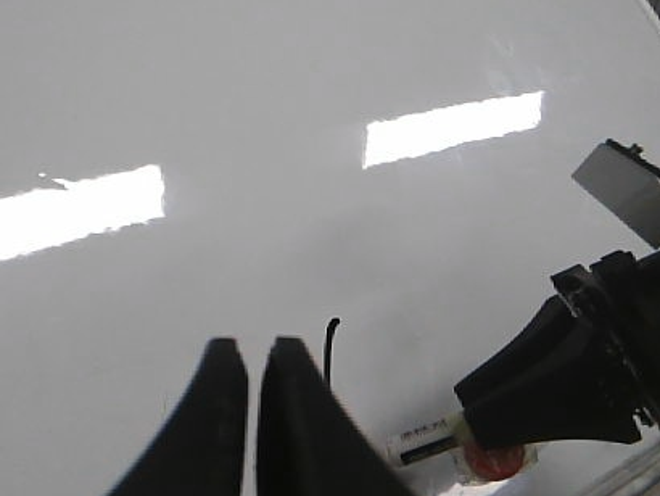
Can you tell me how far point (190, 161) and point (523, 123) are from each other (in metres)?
0.316

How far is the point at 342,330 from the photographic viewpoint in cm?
45.3

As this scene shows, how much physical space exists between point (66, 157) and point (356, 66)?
0.791ft

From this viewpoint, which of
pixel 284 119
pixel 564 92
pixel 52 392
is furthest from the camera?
pixel 564 92

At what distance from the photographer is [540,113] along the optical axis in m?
0.665

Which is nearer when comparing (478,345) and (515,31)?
(478,345)

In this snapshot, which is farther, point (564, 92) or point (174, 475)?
point (564, 92)

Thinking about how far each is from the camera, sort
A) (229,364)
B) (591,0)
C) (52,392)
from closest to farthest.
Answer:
(229,364), (52,392), (591,0)

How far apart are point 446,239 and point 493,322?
6.0cm

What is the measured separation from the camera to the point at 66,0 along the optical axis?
17.16 inches

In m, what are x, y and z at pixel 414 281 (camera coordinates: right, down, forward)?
(0.052, 0.020, 0.503)

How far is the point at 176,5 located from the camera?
1.588 ft

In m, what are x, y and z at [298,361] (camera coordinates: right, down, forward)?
(-0.004, 0.015, 0.106)

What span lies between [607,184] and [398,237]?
166mm

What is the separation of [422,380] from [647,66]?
1.629 feet

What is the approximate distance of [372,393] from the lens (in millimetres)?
448

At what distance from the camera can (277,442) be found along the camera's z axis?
0.091 metres

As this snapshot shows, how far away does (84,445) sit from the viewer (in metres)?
0.343

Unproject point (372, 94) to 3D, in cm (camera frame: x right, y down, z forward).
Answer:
(3.0, -10.8, 55.8)

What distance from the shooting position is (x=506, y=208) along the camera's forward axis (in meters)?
0.586

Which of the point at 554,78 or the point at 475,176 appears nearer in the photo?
the point at 475,176

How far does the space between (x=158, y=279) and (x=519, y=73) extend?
405 millimetres

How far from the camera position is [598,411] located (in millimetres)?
386
